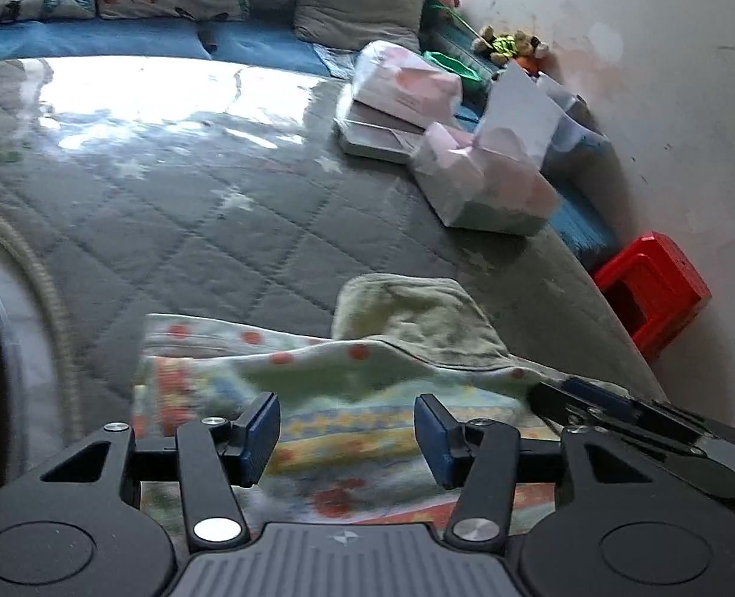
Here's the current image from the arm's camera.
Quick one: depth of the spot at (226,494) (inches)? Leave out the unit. 2.8
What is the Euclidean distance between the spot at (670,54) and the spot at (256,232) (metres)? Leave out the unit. 1.781
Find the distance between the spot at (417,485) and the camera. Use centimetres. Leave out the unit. 17.3
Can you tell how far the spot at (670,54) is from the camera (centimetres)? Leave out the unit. 119.4
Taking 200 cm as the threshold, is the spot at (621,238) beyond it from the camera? no
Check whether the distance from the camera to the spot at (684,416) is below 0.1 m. no
